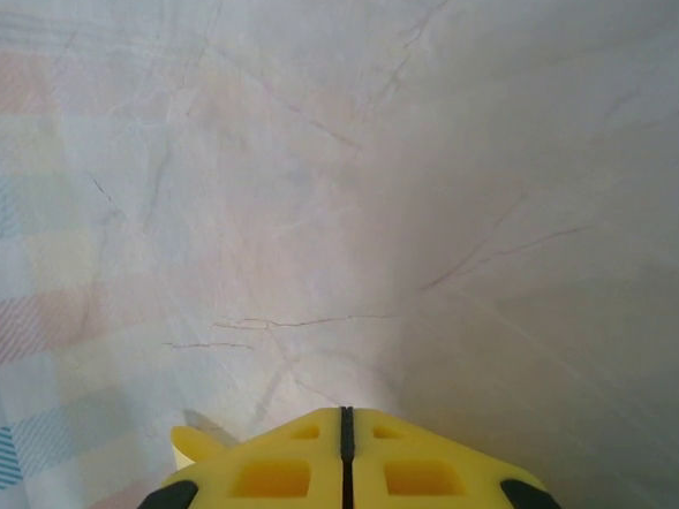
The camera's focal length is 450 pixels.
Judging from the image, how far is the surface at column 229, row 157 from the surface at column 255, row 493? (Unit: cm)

8.2 centimeters

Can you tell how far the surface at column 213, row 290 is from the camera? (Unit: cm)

13.9 centimeters

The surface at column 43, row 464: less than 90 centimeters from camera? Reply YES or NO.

YES

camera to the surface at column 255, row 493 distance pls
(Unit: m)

0.070 meters

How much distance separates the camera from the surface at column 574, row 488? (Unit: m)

0.071 meters

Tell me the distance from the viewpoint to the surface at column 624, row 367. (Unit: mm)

63 millimeters

